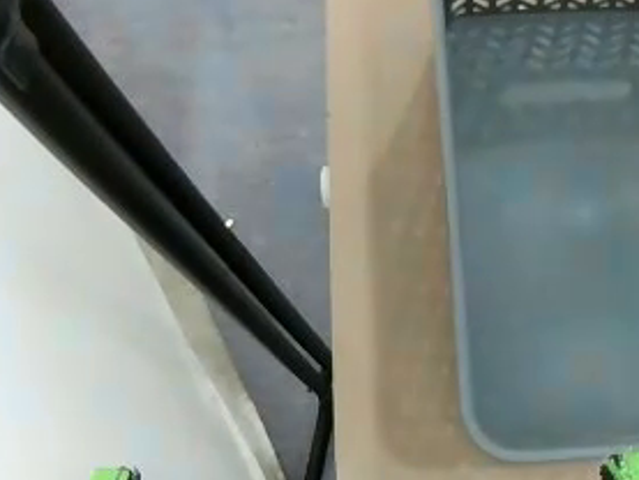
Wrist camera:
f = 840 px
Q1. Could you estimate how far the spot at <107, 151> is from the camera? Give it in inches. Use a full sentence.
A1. The spot at <107, 151> lies at roughly 15.6 in from the camera.

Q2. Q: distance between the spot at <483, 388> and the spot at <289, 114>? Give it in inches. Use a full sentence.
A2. The spot at <289, 114> lies at a distance from the spot at <483, 388> of about 42.8 in.

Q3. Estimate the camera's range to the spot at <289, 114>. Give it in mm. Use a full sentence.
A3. From where the picture was taken, the spot at <289, 114> is about 1495 mm away.

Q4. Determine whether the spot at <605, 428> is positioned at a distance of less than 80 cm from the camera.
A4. yes

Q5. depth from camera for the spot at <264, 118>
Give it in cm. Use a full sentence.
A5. Looking through the camera, the spot at <264, 118> is about 149.9 cm away.

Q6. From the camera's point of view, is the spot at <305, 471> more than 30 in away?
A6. yes

